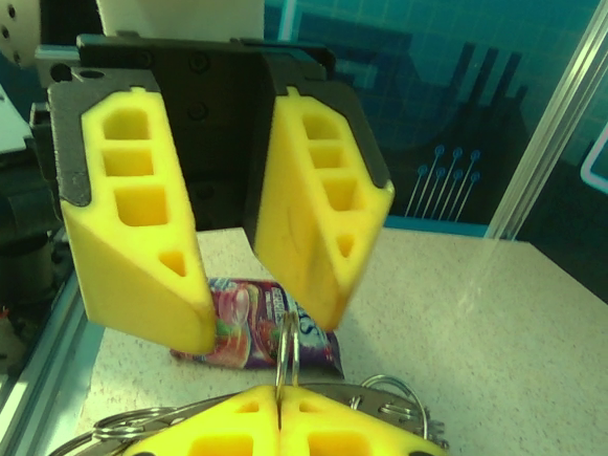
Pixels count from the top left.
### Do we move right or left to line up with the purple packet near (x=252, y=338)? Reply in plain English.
Going by the photo, left.

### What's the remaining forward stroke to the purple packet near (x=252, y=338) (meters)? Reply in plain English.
0.247 m from the fingertips.

